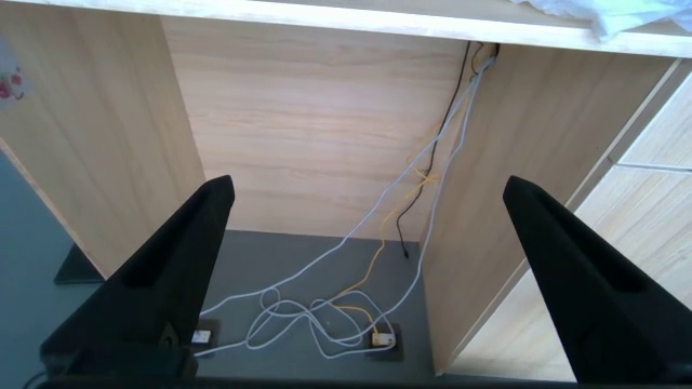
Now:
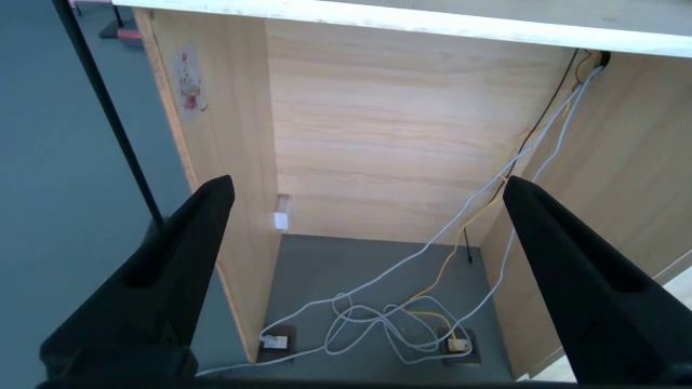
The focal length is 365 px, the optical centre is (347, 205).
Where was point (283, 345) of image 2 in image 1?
[205, 339]
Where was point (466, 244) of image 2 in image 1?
[400, 239]
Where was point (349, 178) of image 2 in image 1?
[275, 173]
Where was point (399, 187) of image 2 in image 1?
[326, 182]
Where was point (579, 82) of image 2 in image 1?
[475, 73]
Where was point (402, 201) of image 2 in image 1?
[332, 196]
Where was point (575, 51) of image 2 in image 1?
[468, 42]
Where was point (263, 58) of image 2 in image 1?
[158, 53]
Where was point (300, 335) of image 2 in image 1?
[223, 329]
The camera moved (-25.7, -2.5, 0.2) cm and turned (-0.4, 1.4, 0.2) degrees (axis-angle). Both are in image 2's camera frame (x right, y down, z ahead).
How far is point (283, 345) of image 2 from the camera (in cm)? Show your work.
In image 1: (205, 339)
Lens distortion: small
With the camera's turn undone = (205, 339) rotated by (0.4, -1.4, -0.2) degrees = (195, 338)
Disparity in x = 195 - 283 = -88 px
Pixels from centre = 195 - 347 = -152 px
Depth = (focal length · move right - pixels from centre · move ahead) / disparity = (365 · (-25.7) - (-152) · 0.2) / (-88) = (-9380.5 - (-30.4)) / (-88) = -9350.1 / (-88) = 106.3 cm
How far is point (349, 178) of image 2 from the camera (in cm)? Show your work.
In image 1: (275, 173)
Lens distortion: small
With the camera's turn undone = (275, 173) rotated by (0.4, -1.4, -0.2) degrees = (266, 171)
Disparity in x = 266 - 349 = -83 px
Pixels from centre = 266 - 347 = -81 px
Depth = (focal length · move right - pixels from centre · move ahead) / disparity = (365 · (-25.7) - (-81) · 0.2) / (-83) = (-9380.5 - (-16.2)) / (-83) = -9364.3 / (-83) = 112.8 cm
